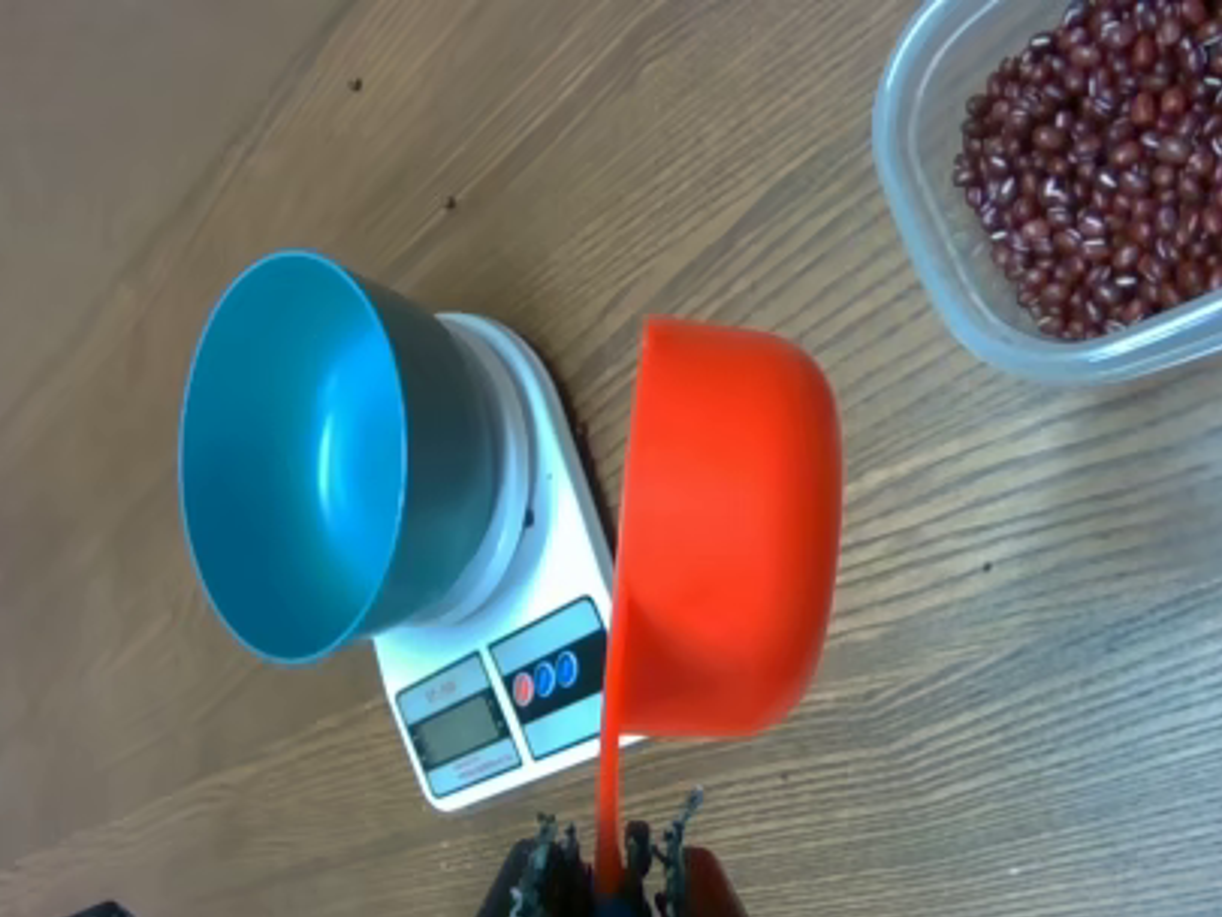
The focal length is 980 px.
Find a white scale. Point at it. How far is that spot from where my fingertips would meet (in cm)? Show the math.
Where the fingertips would meet: at (645, 898), depth ≈ 9.5 cm
White scale: at (490, 665), depth ≈ 44.1 cm
Ahead = object depth - fingertip depth = 44.1 - 9.5 = 34.6 cm
Right of the fingertips ≈ -7.0 cm
Down from the fingertips ≈ 2.2 cm
Straight-line distance = √(ahead² + right² + down²) = √(34.6² + (-7.0)² + 2.2²) = 35.4 cm
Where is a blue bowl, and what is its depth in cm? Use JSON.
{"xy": [336, 426], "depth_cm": 46.9}
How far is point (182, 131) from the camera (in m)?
0.597
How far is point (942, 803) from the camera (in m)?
0.333
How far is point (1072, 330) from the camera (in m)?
0.266
